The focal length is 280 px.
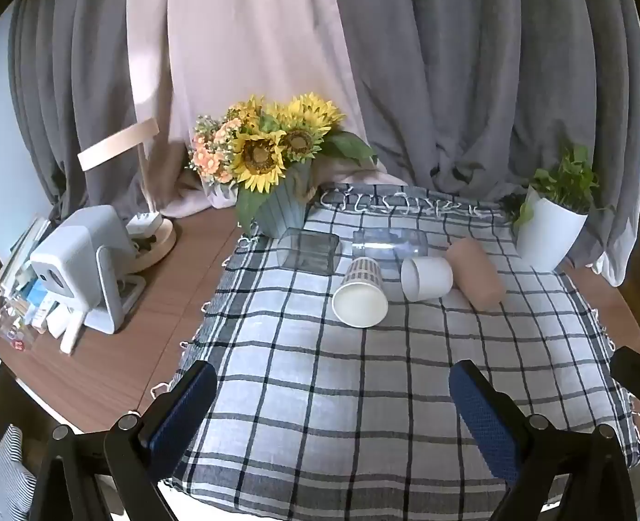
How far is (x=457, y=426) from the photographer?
0.849 feet

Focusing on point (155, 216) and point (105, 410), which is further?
point (155, 216)

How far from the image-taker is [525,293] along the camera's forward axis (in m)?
0.413

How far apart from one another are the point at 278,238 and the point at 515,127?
600 mm

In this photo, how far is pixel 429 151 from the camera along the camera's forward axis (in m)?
0.540

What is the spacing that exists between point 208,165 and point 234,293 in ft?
0.683

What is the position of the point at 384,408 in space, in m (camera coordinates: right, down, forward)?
(0.074, 0.171, 0.291)

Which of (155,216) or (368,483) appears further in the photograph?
(155,216)

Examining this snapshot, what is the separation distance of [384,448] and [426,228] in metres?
0.450

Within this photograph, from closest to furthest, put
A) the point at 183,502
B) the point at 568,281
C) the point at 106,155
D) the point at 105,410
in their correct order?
the point at 183,502, the point at 105,410, the point at 106,155, the point at 568,281

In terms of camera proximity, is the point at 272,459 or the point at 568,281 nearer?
the point at 272,459

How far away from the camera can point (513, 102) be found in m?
0.392

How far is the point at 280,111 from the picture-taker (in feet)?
1.345

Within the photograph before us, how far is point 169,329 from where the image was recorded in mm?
402

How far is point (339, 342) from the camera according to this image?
370 mm

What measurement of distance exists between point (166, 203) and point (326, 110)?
19.84 inches

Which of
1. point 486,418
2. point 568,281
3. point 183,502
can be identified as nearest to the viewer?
point 486,418

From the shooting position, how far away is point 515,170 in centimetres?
55.9

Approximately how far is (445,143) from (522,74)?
263 mm

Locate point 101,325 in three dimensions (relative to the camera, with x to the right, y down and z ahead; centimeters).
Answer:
(-39.6, 10.6, 38.7)

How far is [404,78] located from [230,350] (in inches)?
21.68

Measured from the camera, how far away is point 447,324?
14.87 inches

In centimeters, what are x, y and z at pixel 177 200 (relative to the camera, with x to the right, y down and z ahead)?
(-39.3, -17.0, 69.9)
